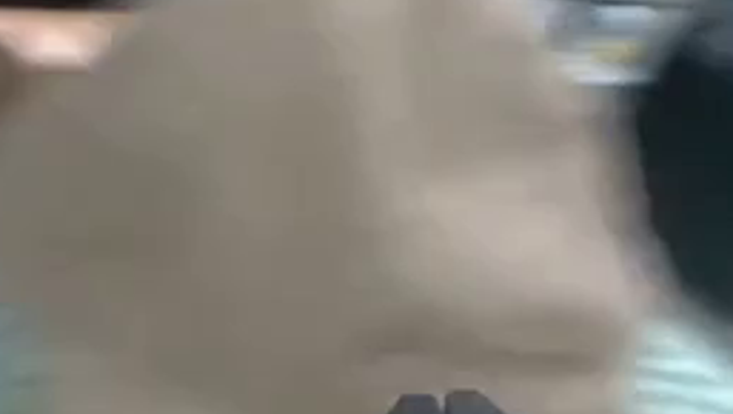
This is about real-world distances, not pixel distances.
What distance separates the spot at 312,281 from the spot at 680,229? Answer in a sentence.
The estimated distance from the spot at 680,229 to the spot at 312,281 is 249.2cm.
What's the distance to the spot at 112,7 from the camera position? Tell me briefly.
The spot at 112,7 is at a depth of 72.7cm.
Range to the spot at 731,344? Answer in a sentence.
Seen from the camera, the spot at 731,344 lies at a depth of 234.7cm.
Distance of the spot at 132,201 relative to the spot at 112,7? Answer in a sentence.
The segment joining the spot at 112,7 and the spot at 132,201 has a length of 60.5cm.
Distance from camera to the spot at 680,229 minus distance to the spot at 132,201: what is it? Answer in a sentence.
The depth of the spot at 680,229 exceeds that of the spot at 132,201 by 233.6cm.
